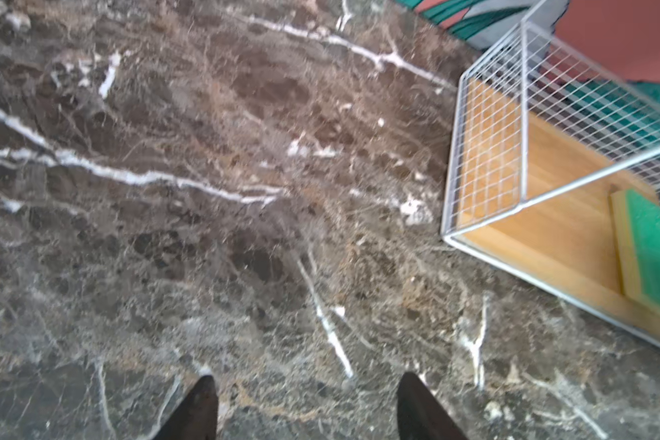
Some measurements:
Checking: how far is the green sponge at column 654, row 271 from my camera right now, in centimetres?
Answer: 33.7cm
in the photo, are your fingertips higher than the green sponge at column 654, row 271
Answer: no
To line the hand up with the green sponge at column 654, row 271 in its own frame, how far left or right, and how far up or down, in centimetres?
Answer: 35.6cm to the right and 12.3cm down
